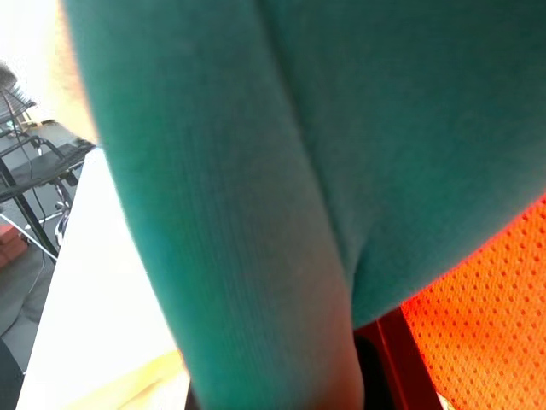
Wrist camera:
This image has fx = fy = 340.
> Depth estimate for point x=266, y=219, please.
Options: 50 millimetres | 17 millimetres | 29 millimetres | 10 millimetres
50 millimetres
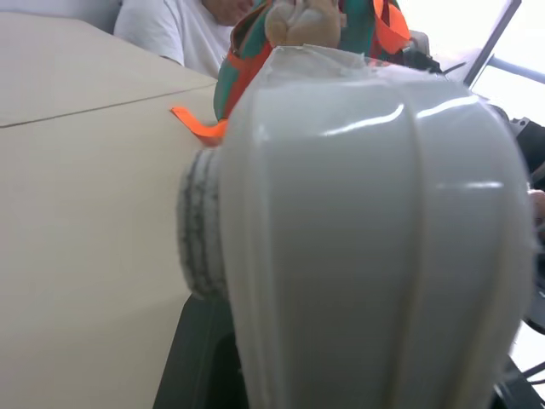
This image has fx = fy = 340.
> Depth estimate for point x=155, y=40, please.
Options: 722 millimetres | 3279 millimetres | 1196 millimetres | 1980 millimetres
722 millimetres
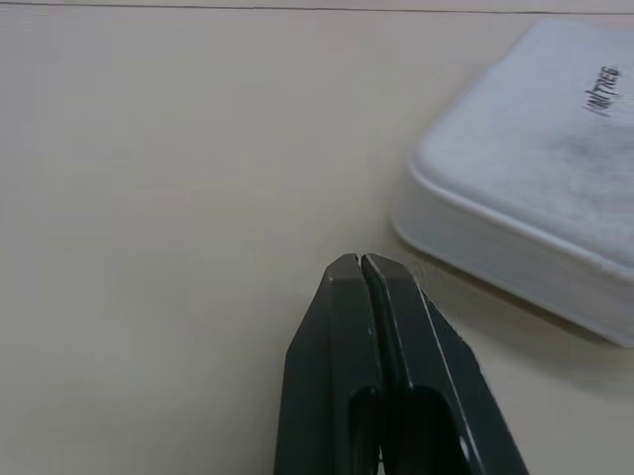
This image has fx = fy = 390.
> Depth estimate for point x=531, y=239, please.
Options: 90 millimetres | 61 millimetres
90 millimetres
